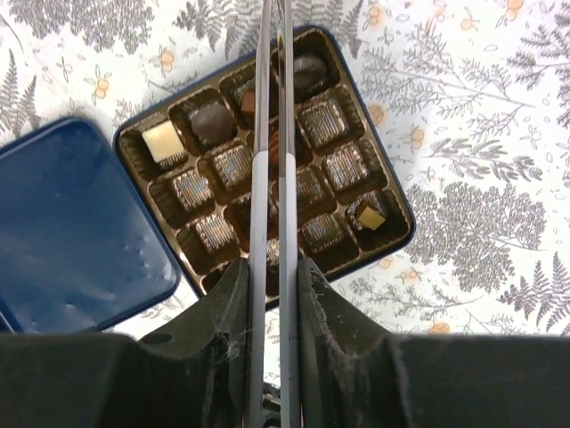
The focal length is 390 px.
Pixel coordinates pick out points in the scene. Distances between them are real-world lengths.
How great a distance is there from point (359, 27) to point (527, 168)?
0.198 m

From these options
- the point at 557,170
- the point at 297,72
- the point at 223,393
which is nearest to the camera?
the point at 223,393

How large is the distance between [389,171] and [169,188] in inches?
6.99

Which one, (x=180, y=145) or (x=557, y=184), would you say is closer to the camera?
(x=180, y=145)

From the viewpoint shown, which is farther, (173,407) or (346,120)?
(346,120)

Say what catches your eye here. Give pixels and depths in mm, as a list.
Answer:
- tin [394, 192]: 300 mm

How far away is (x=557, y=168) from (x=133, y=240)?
39.6cm

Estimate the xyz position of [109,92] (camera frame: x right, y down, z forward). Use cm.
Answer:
(-15.2, -10.6, 33.1)

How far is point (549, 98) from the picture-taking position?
34.1 cm

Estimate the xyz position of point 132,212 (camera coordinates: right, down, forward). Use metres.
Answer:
(-0.142, -0.001, 0.353)

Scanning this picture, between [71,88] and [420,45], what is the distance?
30.2 cm

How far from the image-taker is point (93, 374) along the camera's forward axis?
33 millimetres

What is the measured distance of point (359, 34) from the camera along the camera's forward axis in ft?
1.071

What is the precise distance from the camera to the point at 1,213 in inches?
13.77

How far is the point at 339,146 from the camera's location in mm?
305

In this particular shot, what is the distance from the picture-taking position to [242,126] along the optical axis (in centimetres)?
30.5

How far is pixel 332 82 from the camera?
29.5cm

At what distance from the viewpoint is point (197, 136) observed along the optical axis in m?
0.320
